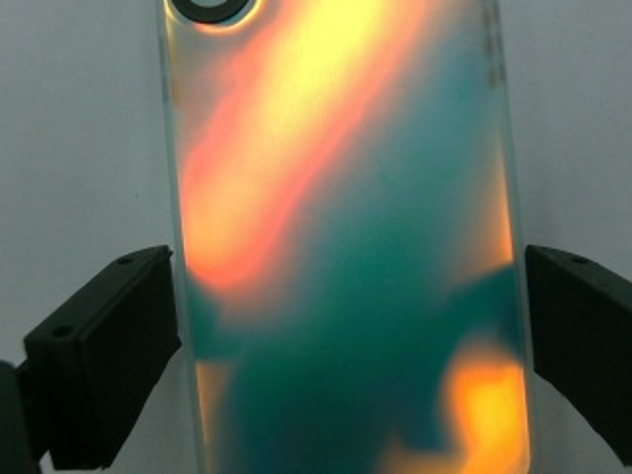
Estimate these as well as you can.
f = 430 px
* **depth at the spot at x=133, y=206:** 10.6 centimetres.
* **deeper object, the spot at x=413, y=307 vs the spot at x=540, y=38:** The spot at x=540, y=38.
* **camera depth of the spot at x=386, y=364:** 8.4 centimetres.
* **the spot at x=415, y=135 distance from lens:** 8.5 centimetres.
